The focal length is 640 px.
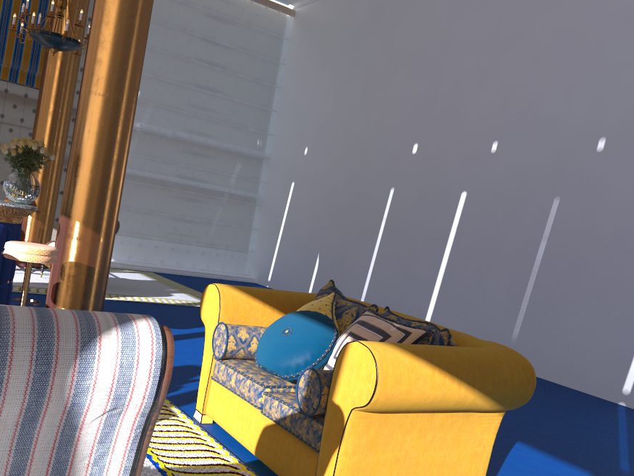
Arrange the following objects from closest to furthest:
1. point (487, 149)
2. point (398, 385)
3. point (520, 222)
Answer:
point (398, 385), point (520, 222), point (487, 149)

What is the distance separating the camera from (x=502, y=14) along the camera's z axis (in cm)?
880

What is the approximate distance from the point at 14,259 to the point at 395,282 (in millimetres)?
6132

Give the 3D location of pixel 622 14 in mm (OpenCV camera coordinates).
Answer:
(3462, -2525, 7332)

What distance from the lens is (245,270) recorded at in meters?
13.5

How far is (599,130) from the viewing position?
7367 millimetres

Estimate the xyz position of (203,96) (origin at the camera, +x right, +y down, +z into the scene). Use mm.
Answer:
(-2221, -2764, 12572)

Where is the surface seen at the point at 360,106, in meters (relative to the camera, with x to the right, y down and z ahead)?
(0.76, -2.29, 11.17)

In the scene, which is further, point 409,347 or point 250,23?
point 250,23

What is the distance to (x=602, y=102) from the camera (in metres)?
7.39

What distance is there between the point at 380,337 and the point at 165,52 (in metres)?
10.2

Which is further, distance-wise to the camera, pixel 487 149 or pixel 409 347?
pixel 487 149

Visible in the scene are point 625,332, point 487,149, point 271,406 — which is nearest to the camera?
point 271,406

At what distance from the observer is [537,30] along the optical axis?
27.2 feet

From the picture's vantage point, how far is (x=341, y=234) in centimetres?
1112

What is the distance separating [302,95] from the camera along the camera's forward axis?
42.0ft

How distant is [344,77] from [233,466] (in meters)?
9.42

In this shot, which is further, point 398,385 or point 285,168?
point 285,168

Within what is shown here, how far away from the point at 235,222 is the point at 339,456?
1077 cm

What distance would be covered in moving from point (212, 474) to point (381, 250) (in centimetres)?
734

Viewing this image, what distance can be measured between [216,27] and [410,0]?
4.10 meters

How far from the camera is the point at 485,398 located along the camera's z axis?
2.88 metres

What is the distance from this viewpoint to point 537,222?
25.9ft
